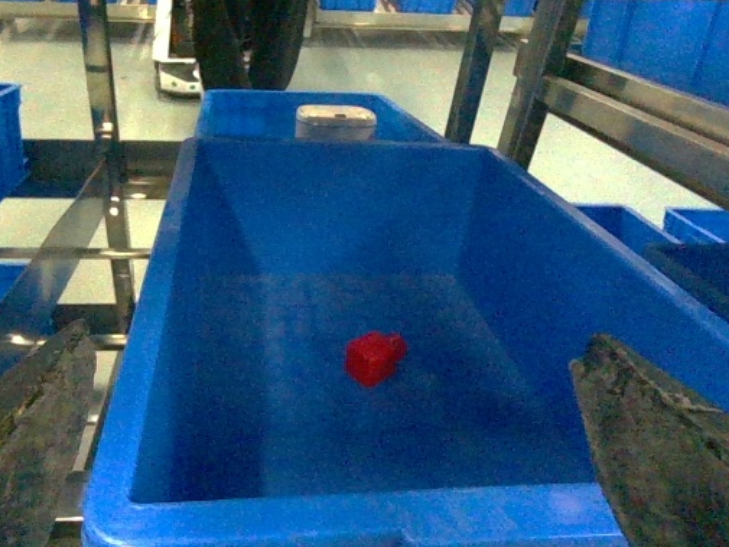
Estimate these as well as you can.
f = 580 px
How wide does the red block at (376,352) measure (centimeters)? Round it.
5 centimeters.

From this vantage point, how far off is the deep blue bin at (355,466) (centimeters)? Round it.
46 centimeters.

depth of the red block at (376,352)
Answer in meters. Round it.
0.53 meters.

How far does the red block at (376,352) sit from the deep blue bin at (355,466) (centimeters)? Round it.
11 centimeters.

